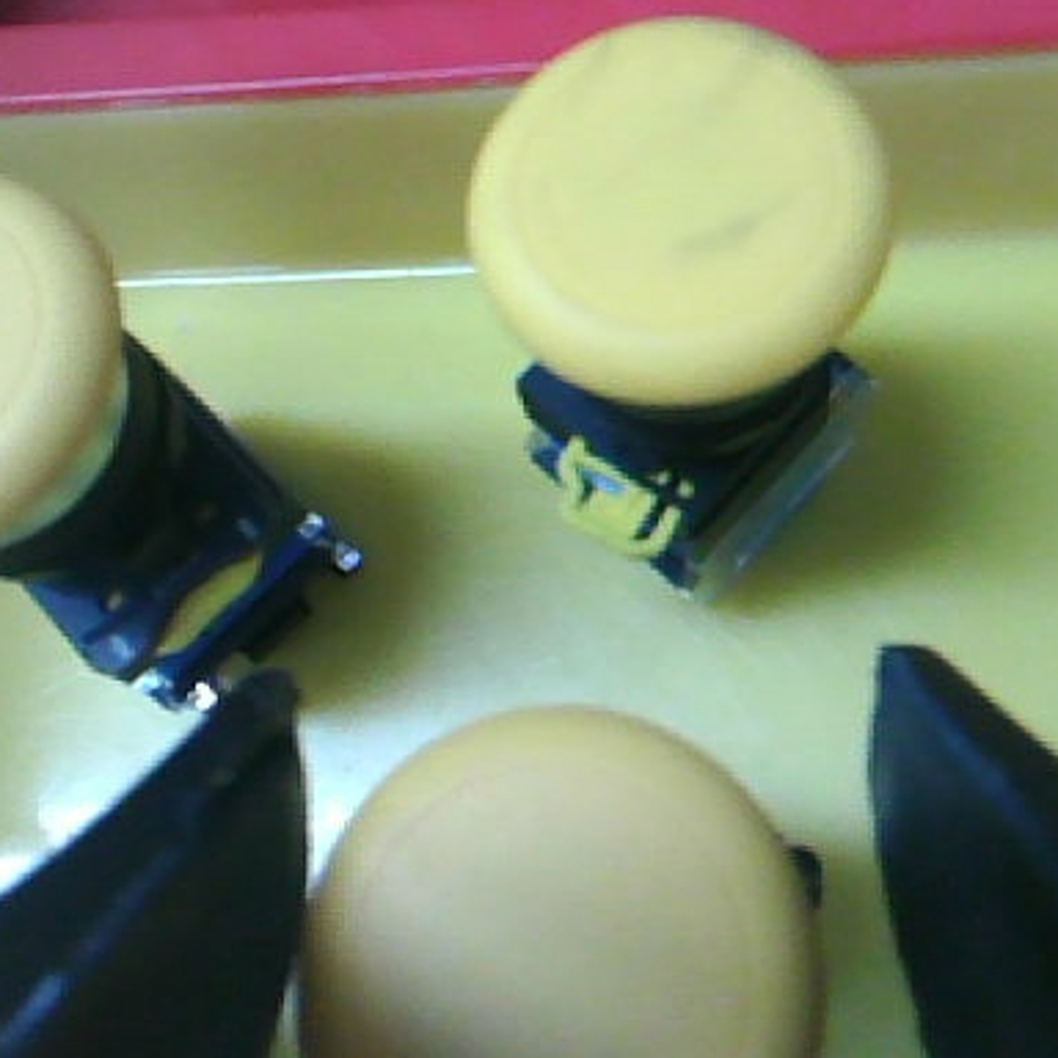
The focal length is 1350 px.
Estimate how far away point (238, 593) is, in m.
0.155
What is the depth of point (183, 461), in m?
0.149
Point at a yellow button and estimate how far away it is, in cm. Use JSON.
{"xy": [679, 219], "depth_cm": 11.9}
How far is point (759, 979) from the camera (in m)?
0.093
